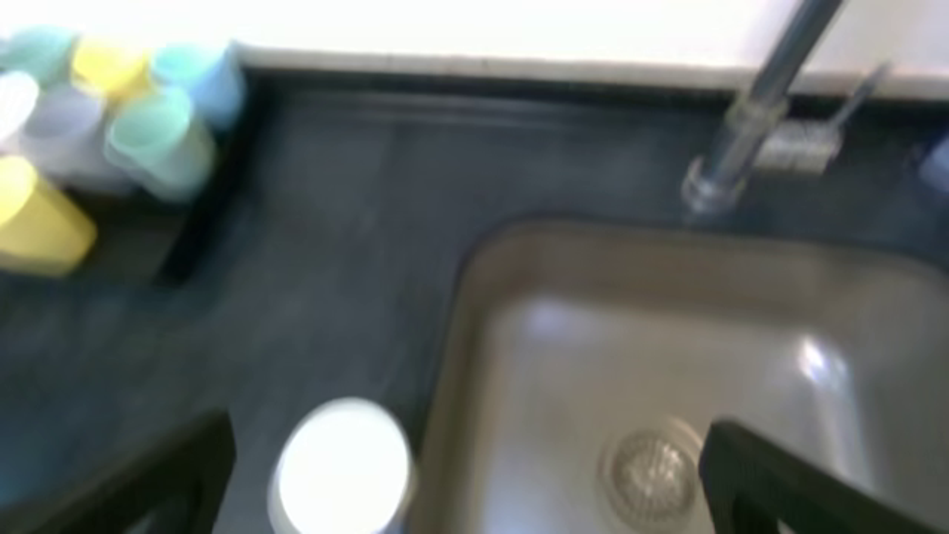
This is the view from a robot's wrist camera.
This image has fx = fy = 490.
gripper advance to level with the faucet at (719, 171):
335 millimeters
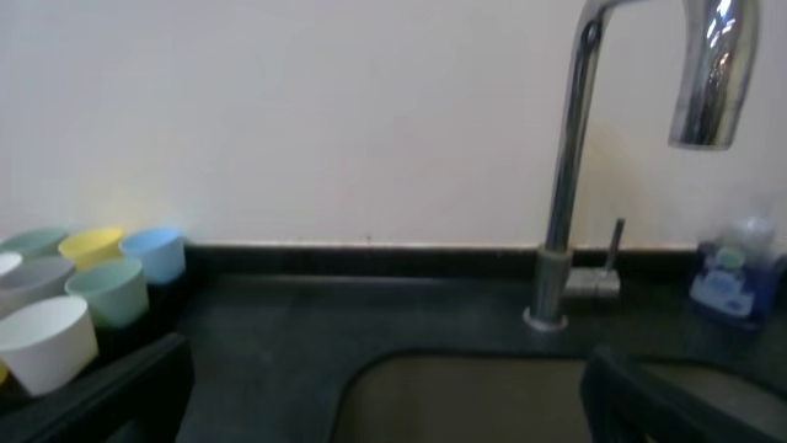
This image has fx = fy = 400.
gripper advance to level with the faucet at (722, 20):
184 millimeters
